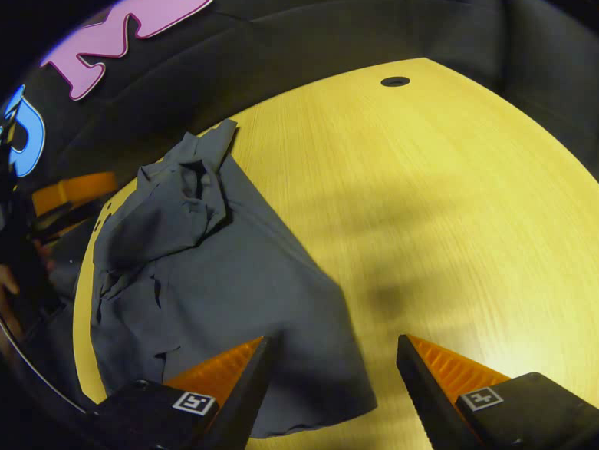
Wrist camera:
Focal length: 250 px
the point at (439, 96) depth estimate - 0.297m.
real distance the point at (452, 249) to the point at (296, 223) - 0.160m.
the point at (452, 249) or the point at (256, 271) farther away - The point at (256, 271).
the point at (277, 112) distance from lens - 0.461m.
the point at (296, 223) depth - 0.266m.
